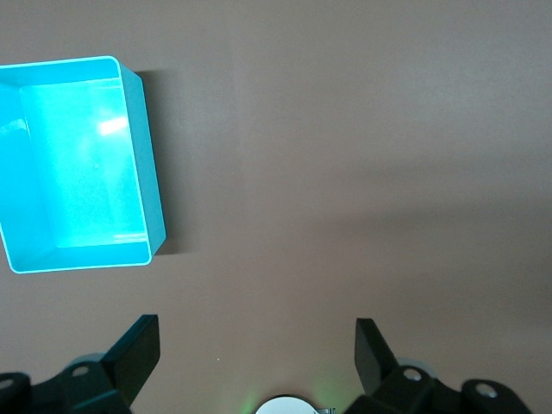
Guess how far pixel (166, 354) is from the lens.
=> Estimated at 69.6 cm.
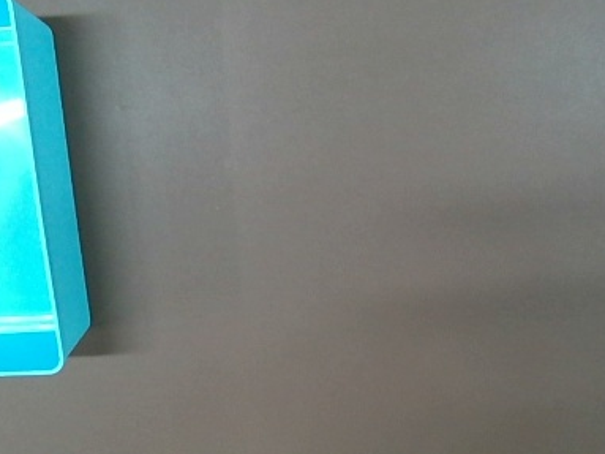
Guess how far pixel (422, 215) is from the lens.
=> Estimated at 61.0 cm.
